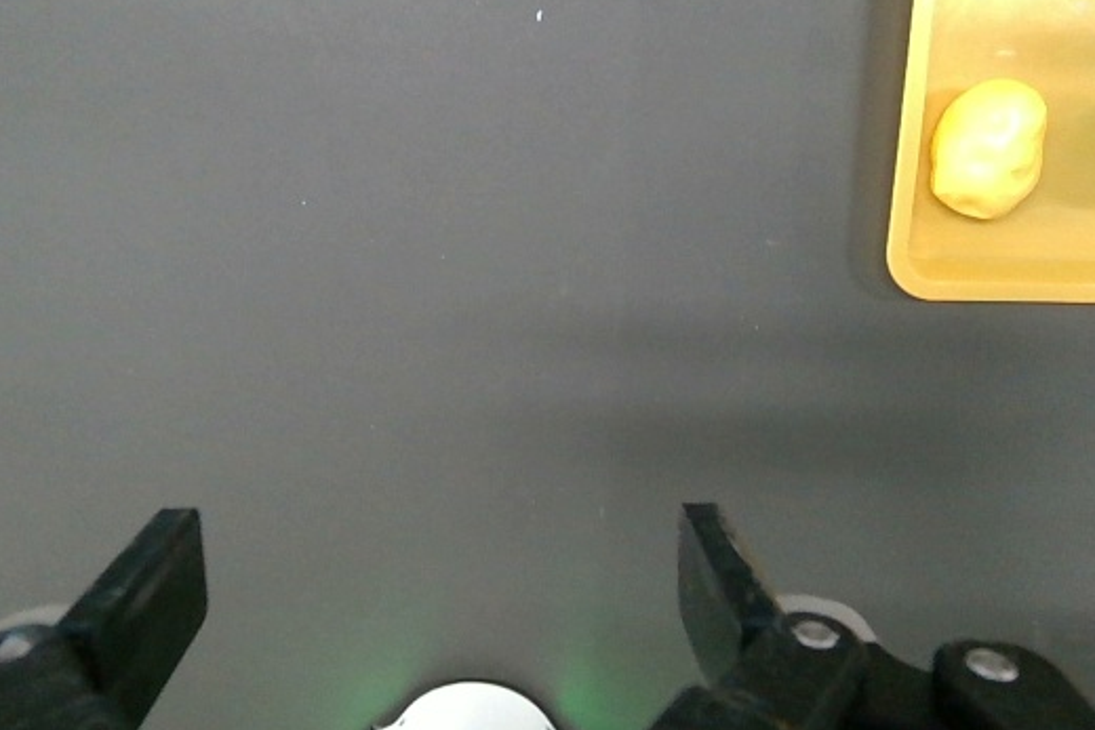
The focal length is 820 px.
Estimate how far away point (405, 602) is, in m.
0.669
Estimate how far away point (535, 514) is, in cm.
64.8
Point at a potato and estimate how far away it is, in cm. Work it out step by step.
Location: (986, 148)
Endpoints: (977, 219), (995, 77)
Size in the image = √((995 - 977)² + (219 - 77)²) = 143 px
Physical size ≈ 9.5 cm
Distance = focal length × physical size / size in the image = 820 × 9.5 / 143 = 54.5 cm
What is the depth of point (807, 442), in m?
0.627
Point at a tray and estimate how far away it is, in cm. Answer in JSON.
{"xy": [1034, 264], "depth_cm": 58.6}
